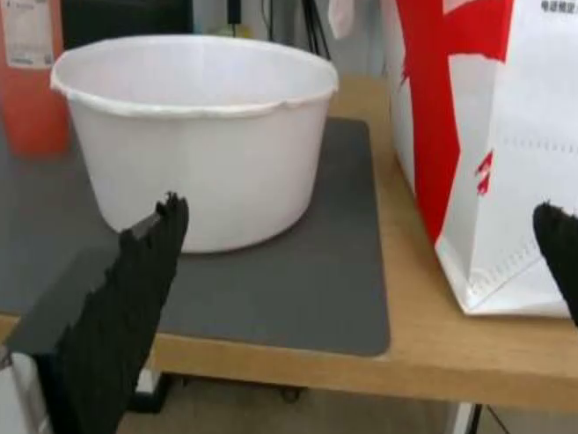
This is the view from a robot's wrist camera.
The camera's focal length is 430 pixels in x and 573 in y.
Is the camera more than 0.27 m away from the red drink cup near [12, 30]? (yes/no) -> yes
How far into the scene is the spot at [315, 114], counting from the camera (m)? Answer in a sentence. -> As far as I can tell, the spot at [315, 114] is 0.335 m from the camera.
the depth at the white plastic bowl near [196, 136] (m)? Answer in a sentence. -> The white plastic bowl near [196, 136] has a depth from the camera of 0.293 m.
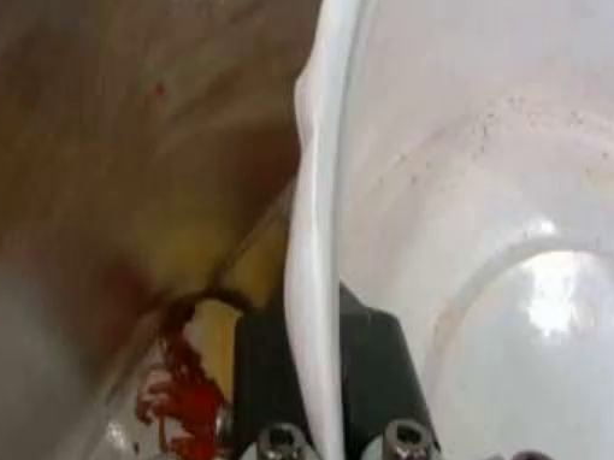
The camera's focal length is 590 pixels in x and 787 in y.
Is the camera more than 0.5 m away from the bowl near [590, 166]? (yes/no) -> no
How far into the scene is the spot at [452, 231], counting from the camera (m)? Answer in a sentence. -> As far as I can tell, the spot at [452, 231] is 0.195 m from the camera.
the depth at the spot at [580, 282] (m)? Answer in a sentence. -> The spot at [580, 282] has a depth from the camera of 0.203 m.
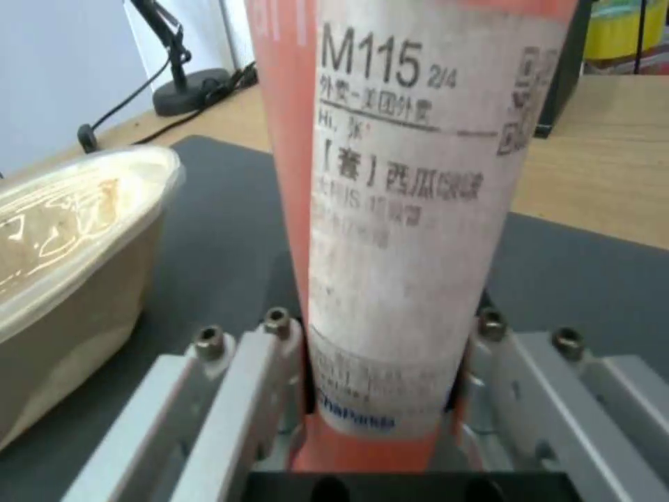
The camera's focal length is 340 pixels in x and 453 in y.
Is the camera more than 0.08 m away from the spot at [40, 453]? (yes/no) -> yes
How far into the scene is the spot at [112, 189], counting from the camera (m)? Answer in a sentence. -> As far as I can tell, the spot at [112, 189] is 0.240 m from the camera.
the depth at the spot at [19, 37] (m)? Answer in a sentence. -> The spot at [19, 37] has a depth from the camera of 0.785 m.
